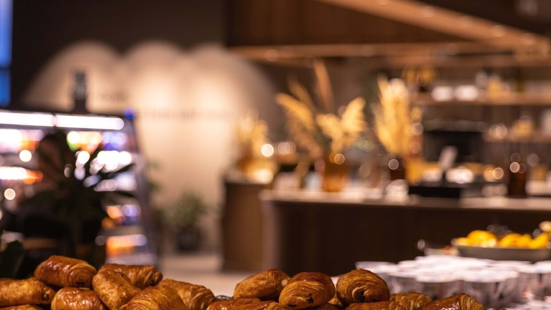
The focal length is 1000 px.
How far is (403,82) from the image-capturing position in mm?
12582

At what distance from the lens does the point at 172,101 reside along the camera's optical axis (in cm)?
1391

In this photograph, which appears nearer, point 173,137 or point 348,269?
point 348,269

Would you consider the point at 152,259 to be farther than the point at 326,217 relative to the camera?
Yes

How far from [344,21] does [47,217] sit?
12.2 feet

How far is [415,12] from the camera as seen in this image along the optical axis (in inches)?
259

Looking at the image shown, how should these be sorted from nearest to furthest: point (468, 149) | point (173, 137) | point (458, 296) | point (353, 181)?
point (458, 296)
point (468, 149)
point (353, 181)
point (173, 137)

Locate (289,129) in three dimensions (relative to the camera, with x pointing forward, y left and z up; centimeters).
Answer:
(1327, -19, 34)

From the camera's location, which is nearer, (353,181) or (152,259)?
(152,259)

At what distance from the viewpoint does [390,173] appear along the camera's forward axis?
7.11 meters

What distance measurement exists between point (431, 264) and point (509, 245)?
728 millimetres

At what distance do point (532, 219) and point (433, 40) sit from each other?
2.85 metres

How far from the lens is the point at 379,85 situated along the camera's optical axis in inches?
498

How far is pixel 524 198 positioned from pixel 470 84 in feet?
19.4

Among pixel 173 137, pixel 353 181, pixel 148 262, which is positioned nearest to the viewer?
pixel 148 262

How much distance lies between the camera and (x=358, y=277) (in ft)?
7.18

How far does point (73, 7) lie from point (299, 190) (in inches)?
302

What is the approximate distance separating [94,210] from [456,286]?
6.26ft

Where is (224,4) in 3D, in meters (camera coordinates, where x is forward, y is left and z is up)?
(13.67, 0.70, 2.06)

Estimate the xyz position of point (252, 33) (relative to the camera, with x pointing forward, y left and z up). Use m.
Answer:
(9.01, 0.21, 1.09)

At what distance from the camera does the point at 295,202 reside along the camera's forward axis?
23.9 ft

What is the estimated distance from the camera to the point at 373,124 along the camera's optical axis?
1275cm

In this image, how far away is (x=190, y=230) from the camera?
527 inches
